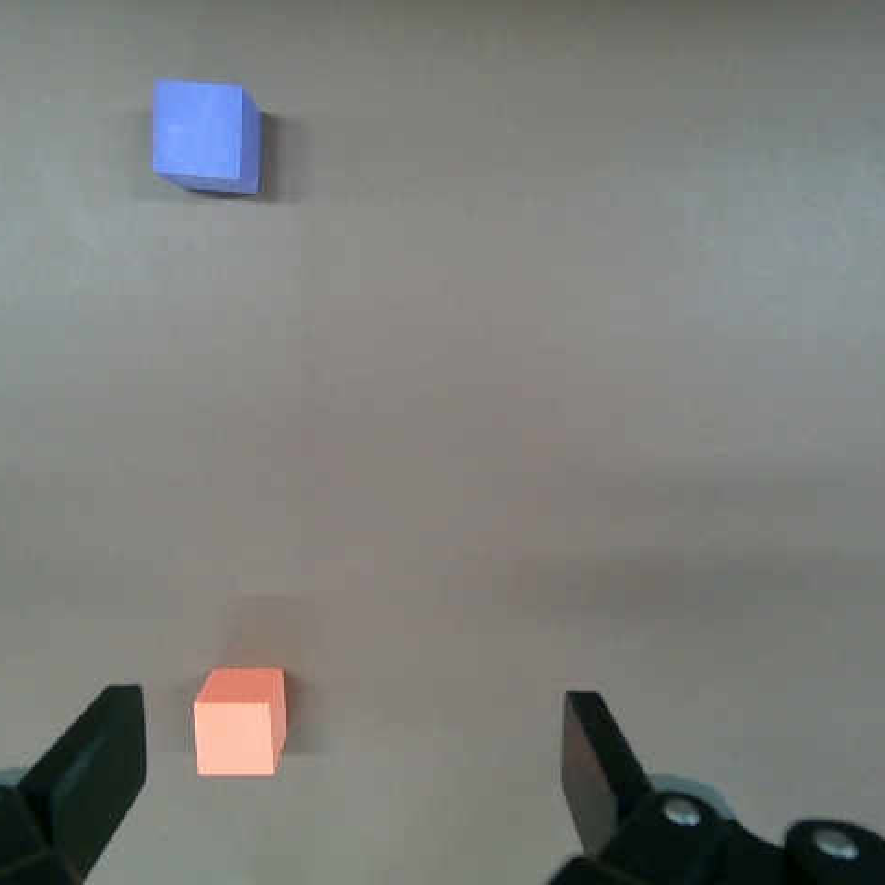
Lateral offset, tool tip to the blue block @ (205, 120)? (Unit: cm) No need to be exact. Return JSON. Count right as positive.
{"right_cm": -12}
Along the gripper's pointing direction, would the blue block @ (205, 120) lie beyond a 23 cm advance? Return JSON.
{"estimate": true}
